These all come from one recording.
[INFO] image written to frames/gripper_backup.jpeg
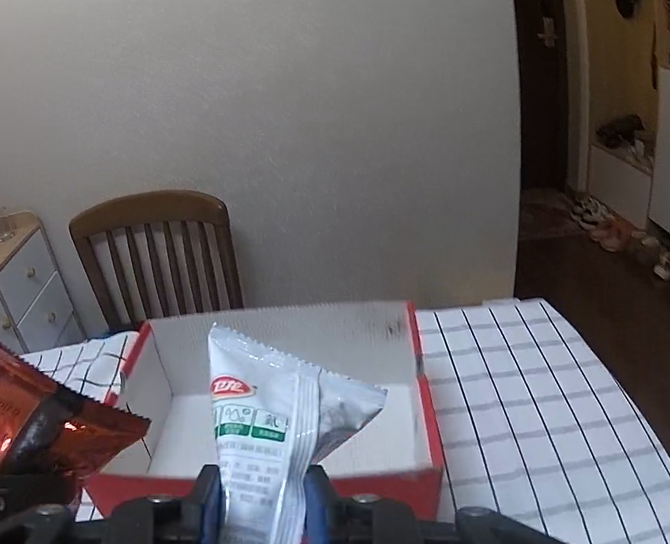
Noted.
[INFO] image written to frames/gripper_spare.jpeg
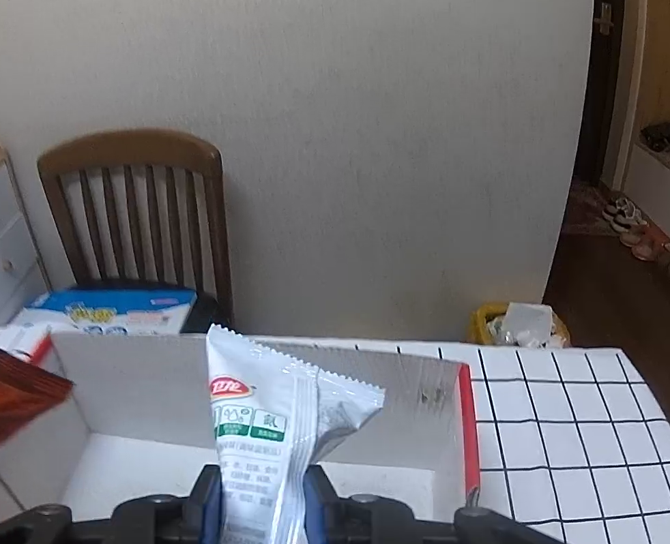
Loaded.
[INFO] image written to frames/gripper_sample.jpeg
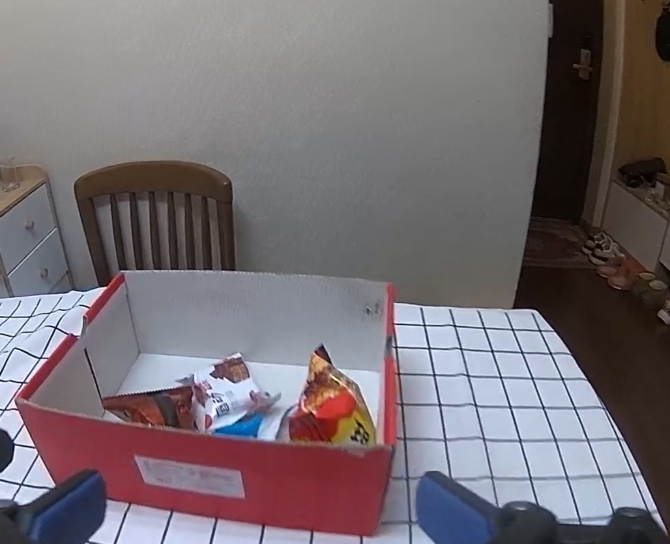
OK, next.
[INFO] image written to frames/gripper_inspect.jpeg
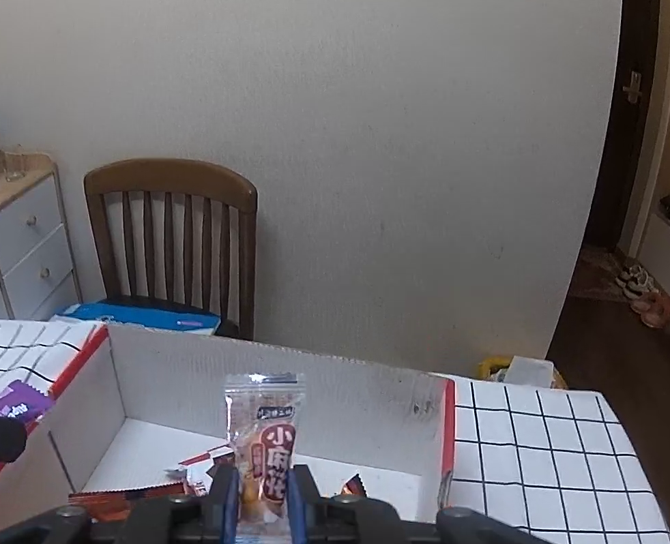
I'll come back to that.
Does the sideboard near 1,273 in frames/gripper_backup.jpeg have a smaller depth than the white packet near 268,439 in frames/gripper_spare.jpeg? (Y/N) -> N
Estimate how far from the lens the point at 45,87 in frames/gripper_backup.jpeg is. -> 102.5 centimeters
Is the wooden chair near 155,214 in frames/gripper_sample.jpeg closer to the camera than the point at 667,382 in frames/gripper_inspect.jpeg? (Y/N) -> Y
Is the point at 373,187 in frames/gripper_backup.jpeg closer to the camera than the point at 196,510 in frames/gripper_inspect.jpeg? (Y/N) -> N
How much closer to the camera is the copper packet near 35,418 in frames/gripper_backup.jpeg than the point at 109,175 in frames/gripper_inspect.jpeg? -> 88.8 centimeters
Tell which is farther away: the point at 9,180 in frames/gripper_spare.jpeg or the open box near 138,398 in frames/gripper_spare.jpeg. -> the point at 9,180 in frames/gripper_spare.jpeg
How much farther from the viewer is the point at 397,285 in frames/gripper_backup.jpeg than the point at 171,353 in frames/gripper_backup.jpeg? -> 88.4 centimeters
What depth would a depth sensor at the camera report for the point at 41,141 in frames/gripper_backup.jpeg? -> 108.5 centimeters
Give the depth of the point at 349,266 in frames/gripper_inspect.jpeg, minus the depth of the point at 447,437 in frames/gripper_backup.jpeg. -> 73.0 centimeters
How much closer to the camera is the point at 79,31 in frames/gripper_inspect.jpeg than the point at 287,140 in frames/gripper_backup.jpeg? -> 25.5 centimeters
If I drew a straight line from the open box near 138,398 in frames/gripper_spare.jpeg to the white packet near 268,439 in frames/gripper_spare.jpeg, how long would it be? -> 23.3 centimeters
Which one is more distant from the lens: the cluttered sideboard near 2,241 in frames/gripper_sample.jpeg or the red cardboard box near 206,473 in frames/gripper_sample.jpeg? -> the cluttered sideboard
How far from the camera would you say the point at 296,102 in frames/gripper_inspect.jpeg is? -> 101.9 centimeters
